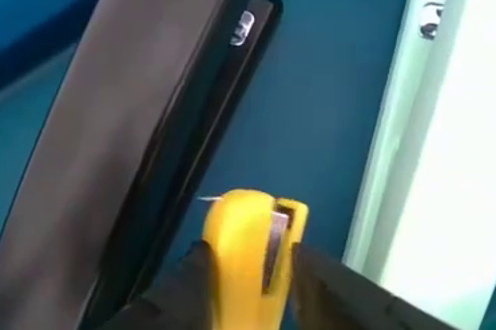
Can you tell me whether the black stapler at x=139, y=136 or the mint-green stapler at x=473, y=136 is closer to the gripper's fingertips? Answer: The black stapler.
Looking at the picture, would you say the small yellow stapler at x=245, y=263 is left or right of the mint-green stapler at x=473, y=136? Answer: Left.
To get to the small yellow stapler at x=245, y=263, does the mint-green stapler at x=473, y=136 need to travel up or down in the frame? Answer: Down.
